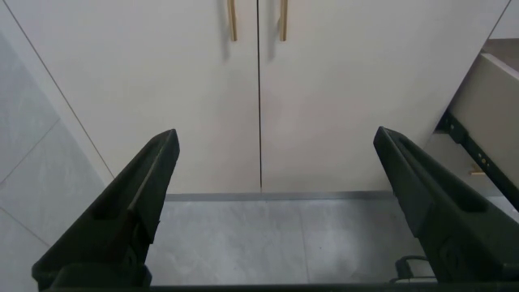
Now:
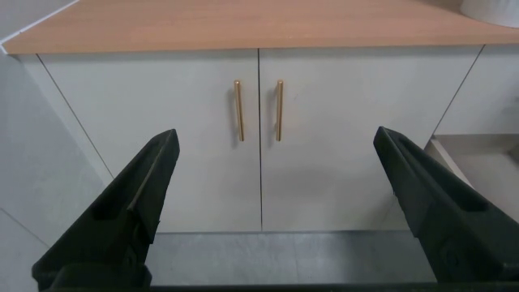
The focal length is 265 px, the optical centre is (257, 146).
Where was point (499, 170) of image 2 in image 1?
out of view
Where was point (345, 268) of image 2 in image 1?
[361, 241]
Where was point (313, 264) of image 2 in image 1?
[322, 234]
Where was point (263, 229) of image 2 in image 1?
[262, 190]
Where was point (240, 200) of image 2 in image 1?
[234, 147]
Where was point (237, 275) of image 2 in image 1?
[231, 247]
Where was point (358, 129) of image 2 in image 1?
[388, 29]
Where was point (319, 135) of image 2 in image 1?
[336, 39]
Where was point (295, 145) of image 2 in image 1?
[304, 57]
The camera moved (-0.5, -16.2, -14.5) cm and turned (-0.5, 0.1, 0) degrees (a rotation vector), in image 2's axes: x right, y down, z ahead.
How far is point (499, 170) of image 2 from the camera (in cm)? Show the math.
Same point in image 1: out of view, so can't triangulate
Estimated depth ≈ 74.2 cm
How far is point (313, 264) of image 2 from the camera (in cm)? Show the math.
Same point in image 1: (322, 234)
Lens distortion: small
Corrected for the turn = (322, 234) rotated by (0.5, -0.1, 0) degrees = (321, 231)
Shift in y = 231 - 264 = -33 px
Pixels from centre = 231 - 146 = 85 px
Depth = (focal length · move down - pixels from centre · move ahead) / shift = (265 · (-16.2) - 85 · (-14.5)) / (-33) = (-4293 - (-1232.5)) / (-33) = -3060.5 / (-33) = 92.7 cm
